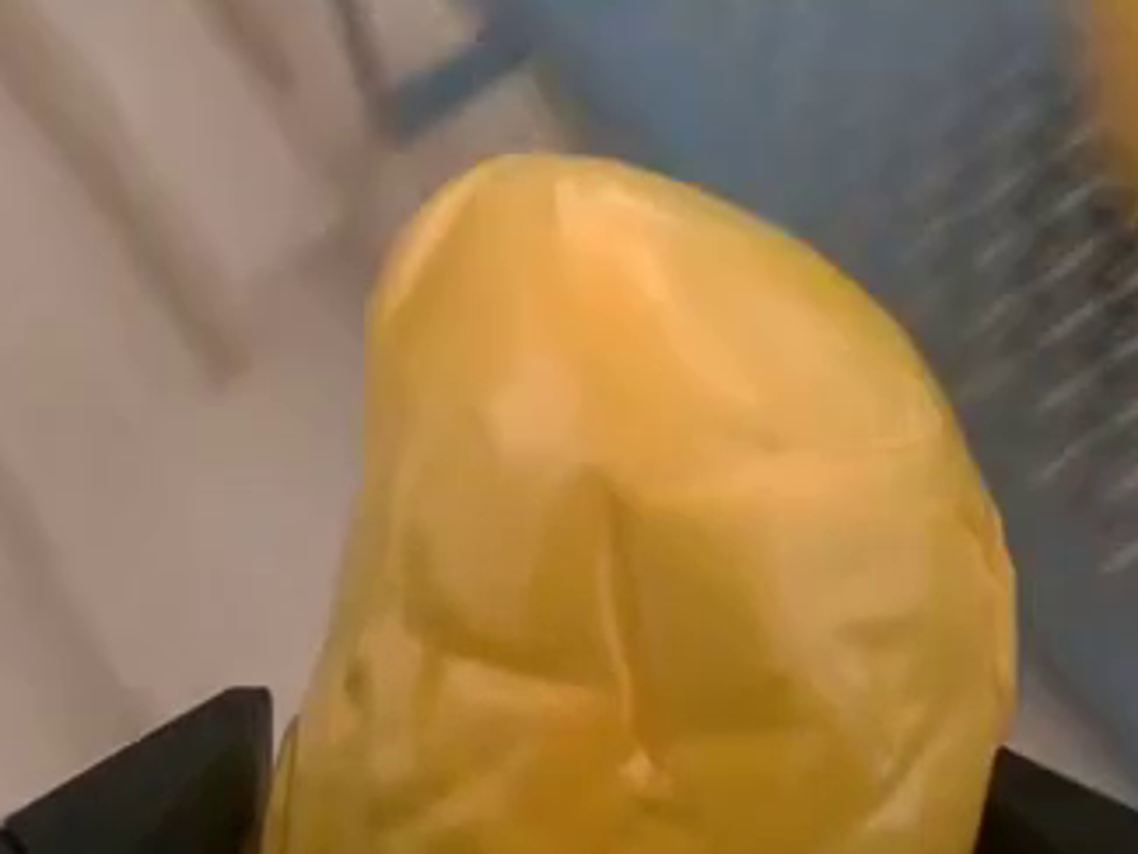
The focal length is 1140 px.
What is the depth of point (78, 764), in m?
0.326
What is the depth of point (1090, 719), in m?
0.159
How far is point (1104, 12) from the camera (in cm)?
12.3
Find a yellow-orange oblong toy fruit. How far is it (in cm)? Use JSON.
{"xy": [621, 673], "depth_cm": 6.9}
